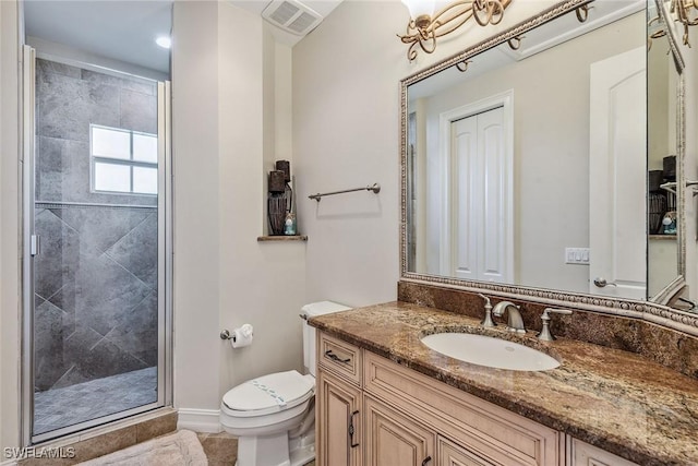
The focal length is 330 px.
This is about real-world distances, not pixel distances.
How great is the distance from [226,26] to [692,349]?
2.50m

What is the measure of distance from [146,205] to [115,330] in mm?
938

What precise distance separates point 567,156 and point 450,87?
591mm

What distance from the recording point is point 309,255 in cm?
230

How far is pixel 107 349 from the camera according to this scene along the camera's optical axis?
237cm

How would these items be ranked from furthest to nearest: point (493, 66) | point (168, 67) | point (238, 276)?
1. point (168, 67)
2. point (238, 276)
3. point (493, 66)

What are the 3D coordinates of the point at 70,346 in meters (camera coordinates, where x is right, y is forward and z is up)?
(-1.90, 2.25, -0.77)

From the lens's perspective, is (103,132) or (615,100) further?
(103,132)

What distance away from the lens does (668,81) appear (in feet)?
2.94

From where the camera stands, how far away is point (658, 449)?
1.69 feet

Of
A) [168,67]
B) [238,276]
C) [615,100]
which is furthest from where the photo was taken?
[168,67]

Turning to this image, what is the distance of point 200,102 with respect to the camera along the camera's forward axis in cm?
202

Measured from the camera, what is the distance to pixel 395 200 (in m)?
1.69

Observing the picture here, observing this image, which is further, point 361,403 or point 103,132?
point 103,132

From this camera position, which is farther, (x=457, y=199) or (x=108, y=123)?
(x=108, y=123)

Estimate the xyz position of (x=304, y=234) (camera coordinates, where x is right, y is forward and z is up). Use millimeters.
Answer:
(-314, 2346, -8)

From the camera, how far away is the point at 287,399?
64.5 inches

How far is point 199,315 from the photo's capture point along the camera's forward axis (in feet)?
6.64

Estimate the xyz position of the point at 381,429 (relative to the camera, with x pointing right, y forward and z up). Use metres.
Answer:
(0.10, 1.04, -0.62)

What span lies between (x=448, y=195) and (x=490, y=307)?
1.71 feet

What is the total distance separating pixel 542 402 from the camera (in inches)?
26.1

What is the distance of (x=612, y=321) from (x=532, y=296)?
232 mm

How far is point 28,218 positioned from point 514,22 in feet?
7.98
